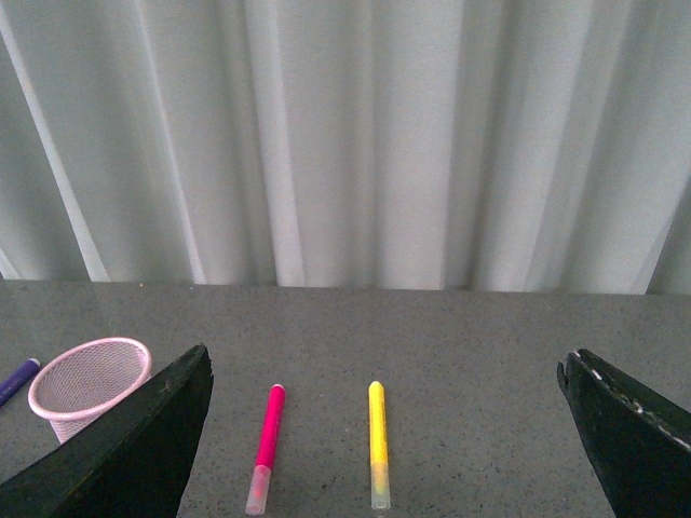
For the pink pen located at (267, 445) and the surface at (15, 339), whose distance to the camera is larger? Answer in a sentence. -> The surface at (15, 339) is farther.
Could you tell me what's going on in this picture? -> A pink basket and a few colourful markers lie on a dark grey surface in front of a pale curtain, with two black gripper fingers reaching in from the sides.
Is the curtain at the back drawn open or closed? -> Drawn closed
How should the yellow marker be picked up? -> Close the gripper gently across the middle of its barrel, with one finger on each long side.
